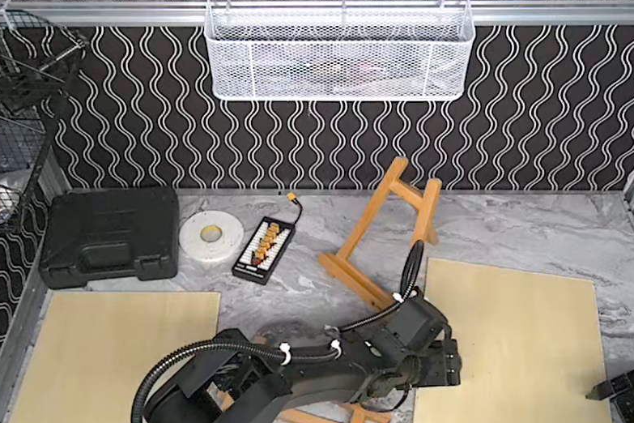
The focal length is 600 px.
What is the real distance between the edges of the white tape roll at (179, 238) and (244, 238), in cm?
12.5
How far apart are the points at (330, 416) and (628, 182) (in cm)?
80.7
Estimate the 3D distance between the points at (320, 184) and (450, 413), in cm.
55.6
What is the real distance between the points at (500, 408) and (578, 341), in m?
0.192
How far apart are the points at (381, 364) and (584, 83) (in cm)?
67.8
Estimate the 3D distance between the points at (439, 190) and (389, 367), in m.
0.311
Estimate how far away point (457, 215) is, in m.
1.204
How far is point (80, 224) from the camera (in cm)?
110.0
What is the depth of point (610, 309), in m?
1.053
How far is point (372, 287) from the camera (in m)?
1.027
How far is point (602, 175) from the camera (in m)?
1.234
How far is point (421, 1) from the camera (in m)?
0.966
